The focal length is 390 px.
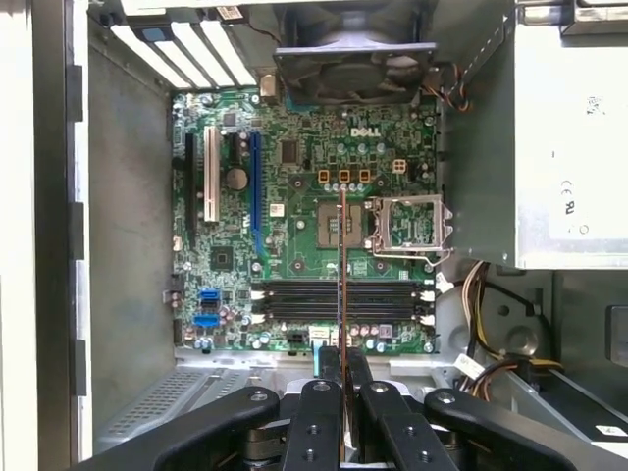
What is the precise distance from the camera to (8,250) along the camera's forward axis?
15.36 inches

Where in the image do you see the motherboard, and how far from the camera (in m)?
(293,195), 0.357 m

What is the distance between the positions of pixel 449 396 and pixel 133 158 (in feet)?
0.951

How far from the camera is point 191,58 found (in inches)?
11.67

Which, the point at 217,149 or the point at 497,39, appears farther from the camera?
the point at 217,149

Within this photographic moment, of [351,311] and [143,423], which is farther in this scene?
[351,311]

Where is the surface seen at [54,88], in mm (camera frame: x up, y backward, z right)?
(82, -207, -141)

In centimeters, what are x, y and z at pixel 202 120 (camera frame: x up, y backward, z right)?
(11.2, -36.2, -10.5)

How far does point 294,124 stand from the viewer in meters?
0.356

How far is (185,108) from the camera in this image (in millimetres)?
362

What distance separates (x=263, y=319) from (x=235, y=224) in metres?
0.091

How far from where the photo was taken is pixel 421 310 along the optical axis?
1.108 ft

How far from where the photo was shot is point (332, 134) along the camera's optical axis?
353 mm

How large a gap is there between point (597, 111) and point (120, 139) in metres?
0.307

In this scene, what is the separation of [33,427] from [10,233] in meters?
0.261

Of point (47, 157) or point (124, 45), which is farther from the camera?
point (124, 45)

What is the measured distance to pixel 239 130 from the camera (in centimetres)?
35.9

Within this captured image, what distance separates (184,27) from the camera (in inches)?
9.92
